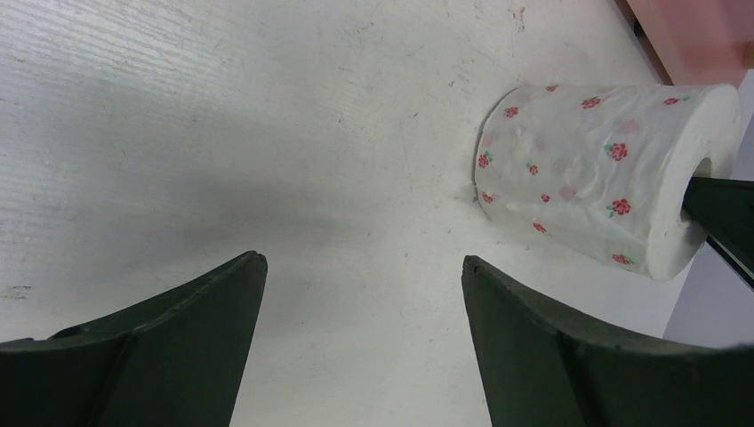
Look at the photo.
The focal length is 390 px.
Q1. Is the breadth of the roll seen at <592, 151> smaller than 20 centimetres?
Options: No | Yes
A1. Yes

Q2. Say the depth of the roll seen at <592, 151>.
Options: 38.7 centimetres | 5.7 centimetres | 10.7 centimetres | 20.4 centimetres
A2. 20.4 centimetres

